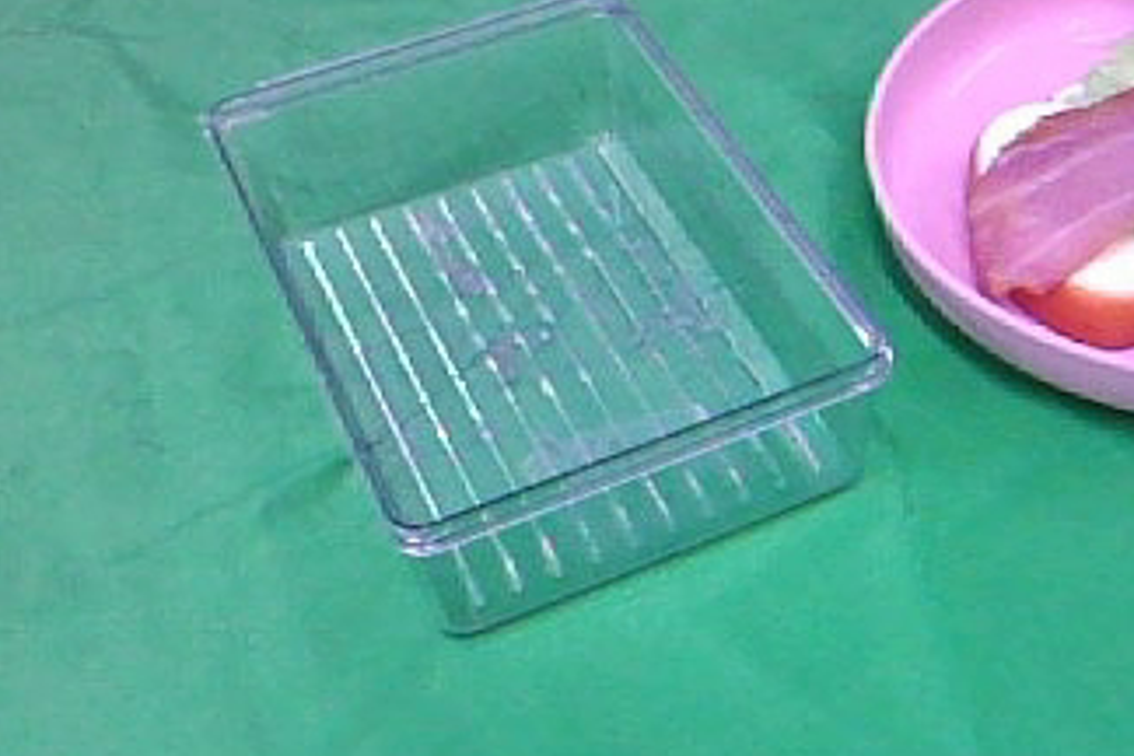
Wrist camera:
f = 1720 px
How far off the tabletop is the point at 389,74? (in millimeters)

44mm

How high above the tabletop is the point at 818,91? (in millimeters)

0mm

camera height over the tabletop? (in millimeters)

356mm

